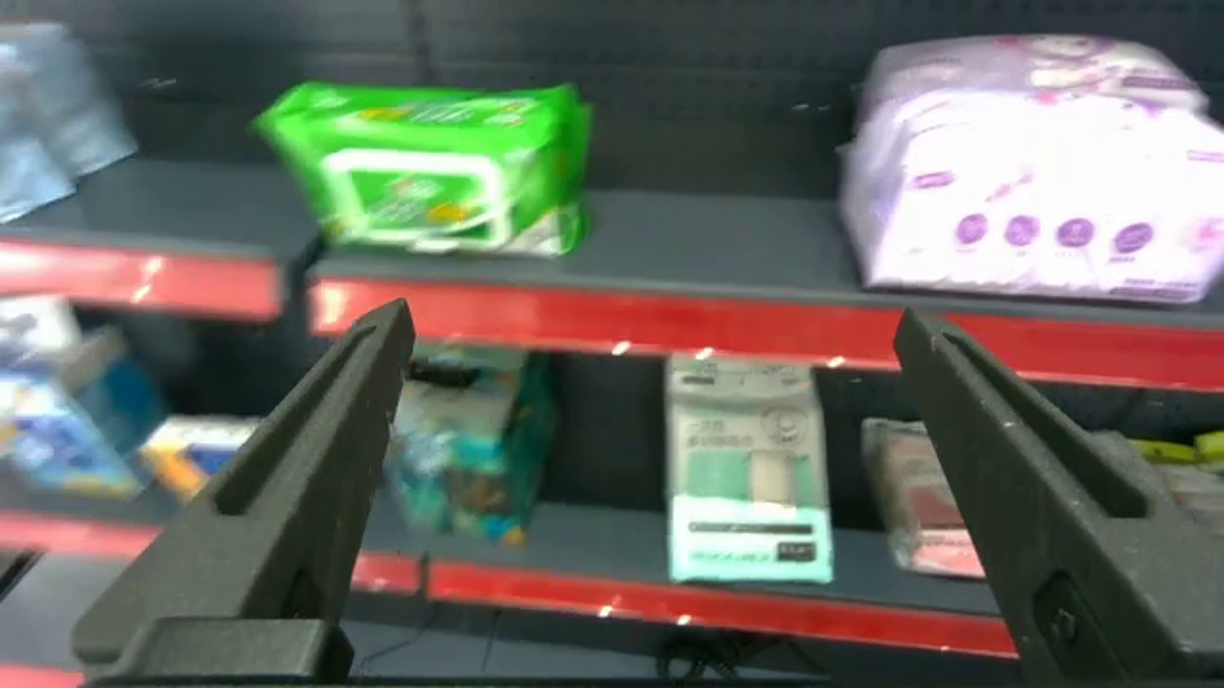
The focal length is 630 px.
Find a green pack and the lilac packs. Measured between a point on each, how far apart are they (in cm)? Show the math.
Green pack: pixel (425, 163), depth ≈ 39.5 cm
Lilac packs: pixel (1035, 172), depth ≈ 36.6 cm
Difference across the image ≈ 36.6 cm
Depth difference = 39.5 - 36.6 = 2.9 cm
Total distance = √(difference across the image² + depth difference²) = √(36.6² + 2.9²) = 36.7 cm
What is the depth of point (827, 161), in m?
0.568
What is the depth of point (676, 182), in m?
0.540
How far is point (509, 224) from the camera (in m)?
0.425
